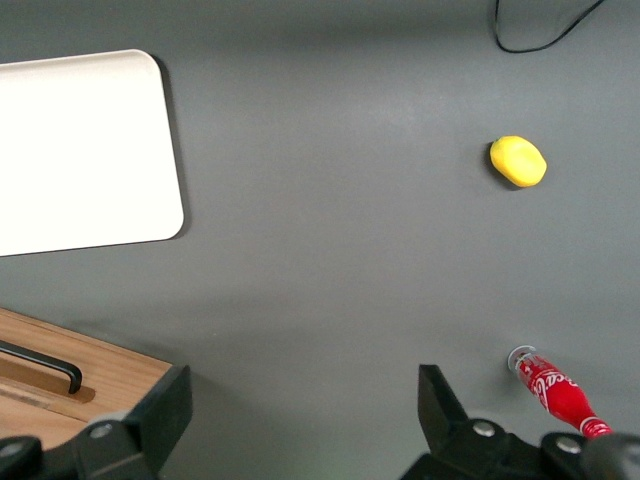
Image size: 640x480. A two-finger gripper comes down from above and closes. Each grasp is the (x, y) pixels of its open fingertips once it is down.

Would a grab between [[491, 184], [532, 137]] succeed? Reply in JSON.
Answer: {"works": true}

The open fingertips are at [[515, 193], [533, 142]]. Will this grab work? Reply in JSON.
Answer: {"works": true}

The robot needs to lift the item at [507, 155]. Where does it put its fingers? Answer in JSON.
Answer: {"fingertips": [[491, 179], [535, 145]]}

